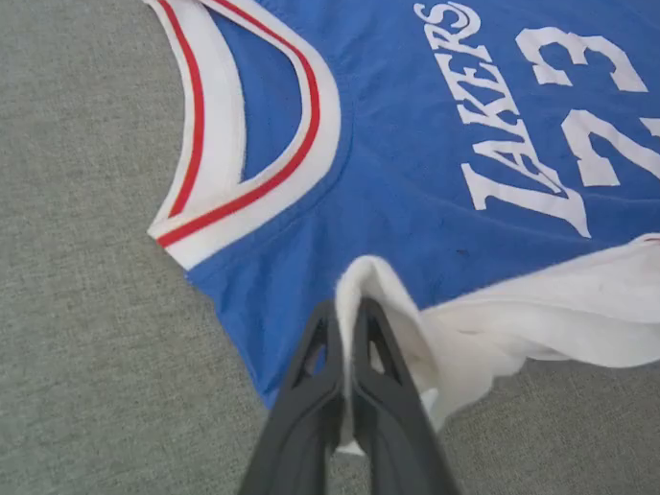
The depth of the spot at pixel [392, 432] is 7 centimeters.
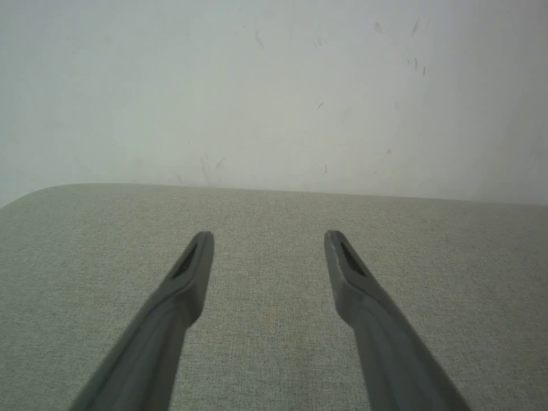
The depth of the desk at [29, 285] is 27 centimeters.
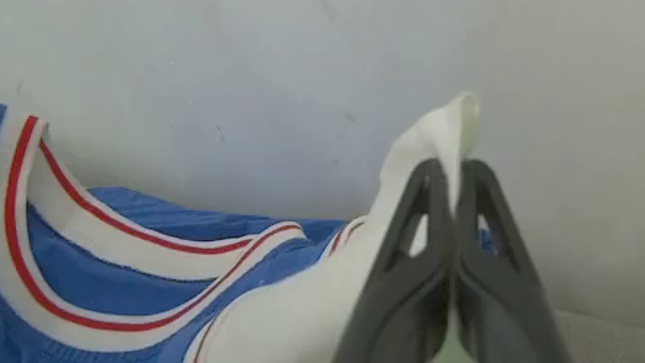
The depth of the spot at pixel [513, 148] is 41 centimeters.
